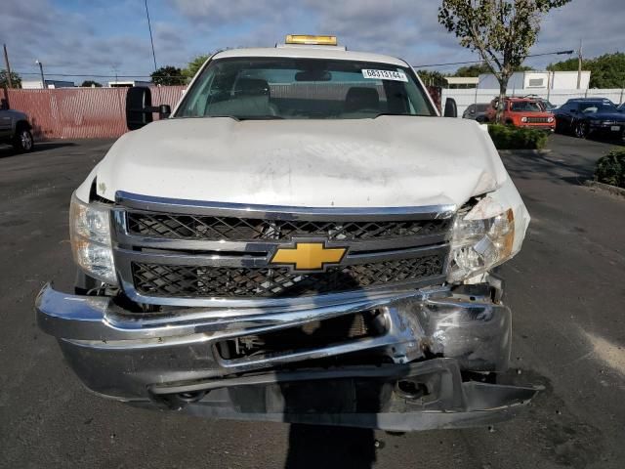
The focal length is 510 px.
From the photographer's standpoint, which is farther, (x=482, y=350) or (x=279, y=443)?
(x=279, y=443)

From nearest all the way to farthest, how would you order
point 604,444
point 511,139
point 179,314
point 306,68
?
point 179,314
point 604,444
point 306,68
point 511,139

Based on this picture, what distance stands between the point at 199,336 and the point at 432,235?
104cm

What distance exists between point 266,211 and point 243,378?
667 mm

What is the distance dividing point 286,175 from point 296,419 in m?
1.02

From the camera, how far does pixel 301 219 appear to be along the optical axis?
6.50ft

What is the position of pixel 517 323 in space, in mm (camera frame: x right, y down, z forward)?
(1582, 691, 3922)

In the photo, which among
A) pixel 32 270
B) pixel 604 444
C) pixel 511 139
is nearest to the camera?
pixel 604 444

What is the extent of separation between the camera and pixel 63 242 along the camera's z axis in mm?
6008

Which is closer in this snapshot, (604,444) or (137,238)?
(137,238)

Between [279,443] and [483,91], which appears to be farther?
[483,91]

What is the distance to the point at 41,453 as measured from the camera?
8.18ft

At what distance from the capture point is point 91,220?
2199mm

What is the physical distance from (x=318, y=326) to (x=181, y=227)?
733 millimetres

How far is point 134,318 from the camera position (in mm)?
2018

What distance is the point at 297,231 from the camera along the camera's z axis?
80.1 inches

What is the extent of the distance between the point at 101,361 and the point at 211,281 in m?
0.54

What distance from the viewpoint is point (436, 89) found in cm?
1902

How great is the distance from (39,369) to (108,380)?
1488 mm

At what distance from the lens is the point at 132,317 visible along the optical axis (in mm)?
2023

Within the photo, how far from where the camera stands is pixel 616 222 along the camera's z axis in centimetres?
714

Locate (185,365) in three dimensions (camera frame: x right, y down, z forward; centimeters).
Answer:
(-50, 52, 201)

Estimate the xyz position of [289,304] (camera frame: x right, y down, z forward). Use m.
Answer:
(-0.09, 0.28, 2.04)
